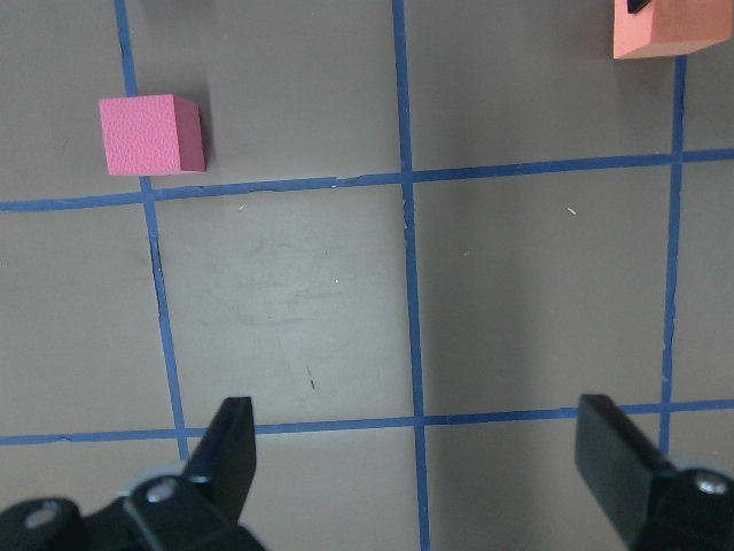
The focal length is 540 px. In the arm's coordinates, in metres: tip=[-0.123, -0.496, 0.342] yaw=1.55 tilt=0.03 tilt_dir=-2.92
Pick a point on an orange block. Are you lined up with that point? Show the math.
Orange block: at (669, 28)
Spot straight below the gripper: (400, 251)
Offset right in the image ≈ 0.196 m
Offset up in the image ≈ 0.171 m
Image right, in the arm's axes = (cos(yaw), sin(yaw)) = (cos(1.55), sin(1.55)) = (0.021, 1.000)
Image up, in the arm's axes = (-sin(yaw), cos(yaw)) = (-1.000, 0.021)
Move = offset right · image right + offset up · image up = 0.196 · (0.021, 1.000) + 0.171 · (-1.000, 0.021) = (-0.167, 0.200) m
Goal = tip + move = (-0.123, -0.496) + (-0.167, 0.200) = (-0.290, -0.296) m
Distance to move = √((-0.167)² + 0.200²) = 0.261 m
Lined up (within 0.02 m)? 0.261 ≥ 0.02, so no
